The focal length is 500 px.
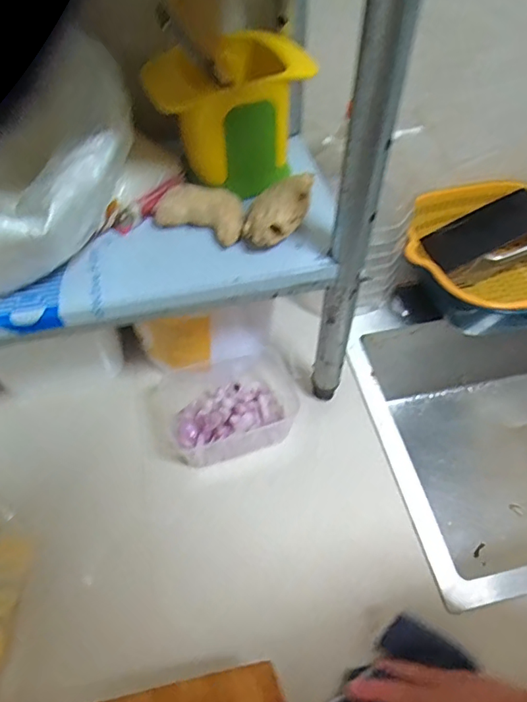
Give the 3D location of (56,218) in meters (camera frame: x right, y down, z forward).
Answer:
(-0.142, -0.091, 0.341)

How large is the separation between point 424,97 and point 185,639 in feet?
2.112

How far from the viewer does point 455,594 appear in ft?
1.552

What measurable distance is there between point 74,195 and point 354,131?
0.198 metres

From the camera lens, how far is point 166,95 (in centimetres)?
40.5

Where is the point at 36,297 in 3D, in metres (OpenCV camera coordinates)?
(-0.184, -0.043, 0.402)

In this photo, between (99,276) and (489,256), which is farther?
(489,256)

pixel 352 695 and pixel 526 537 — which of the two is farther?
pixel 526 537

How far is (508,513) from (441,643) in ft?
1.126

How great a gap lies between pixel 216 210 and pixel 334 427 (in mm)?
284

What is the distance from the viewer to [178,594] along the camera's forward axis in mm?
488

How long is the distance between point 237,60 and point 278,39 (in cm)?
4.0

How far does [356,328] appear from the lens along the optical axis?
66.6 cm

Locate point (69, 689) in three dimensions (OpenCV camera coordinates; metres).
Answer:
(-0.170, 0.297, 0.436)

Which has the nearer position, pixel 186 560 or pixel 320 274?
pixel 320 274

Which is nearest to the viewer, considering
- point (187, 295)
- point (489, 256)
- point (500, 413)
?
point (187, 295)

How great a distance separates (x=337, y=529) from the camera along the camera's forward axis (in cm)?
50.9

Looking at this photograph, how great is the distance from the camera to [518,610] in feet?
1.511

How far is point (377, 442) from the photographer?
0.567 meters

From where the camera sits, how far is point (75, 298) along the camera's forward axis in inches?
15.75

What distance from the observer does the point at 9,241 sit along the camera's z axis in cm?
33.7

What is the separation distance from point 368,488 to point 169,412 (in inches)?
9.67

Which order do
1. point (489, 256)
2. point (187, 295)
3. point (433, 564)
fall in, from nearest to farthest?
point (187, 295) < point (433, 564) < point (489, 256)
